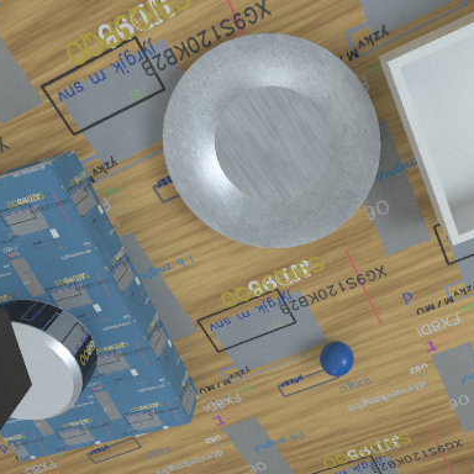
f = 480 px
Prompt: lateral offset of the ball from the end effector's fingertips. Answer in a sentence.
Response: To line the gripper up with the ball, it needs to move 33 millimetres to the right.

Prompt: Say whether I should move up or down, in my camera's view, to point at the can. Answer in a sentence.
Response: Judging by the wrist camera, the tool tip reaches alignment with the can by moving down.

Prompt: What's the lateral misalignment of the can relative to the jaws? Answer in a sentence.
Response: Seen from the wrist camera, the can is offset from the fingertips by 159 millimetres to the left.

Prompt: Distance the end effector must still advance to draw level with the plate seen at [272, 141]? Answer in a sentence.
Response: Looking down the gripper's axis, the fingertips are behind the plate by 228 millimetres.

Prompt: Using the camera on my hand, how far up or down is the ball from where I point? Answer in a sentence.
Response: In the wrist view, the vertical jog that puts the tool tip in line with the ball is 180 millimetres down.

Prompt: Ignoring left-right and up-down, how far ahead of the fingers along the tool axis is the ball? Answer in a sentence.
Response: Depth-wise, along the approach, the ball lies in front of the fingers by 201 millimetres.

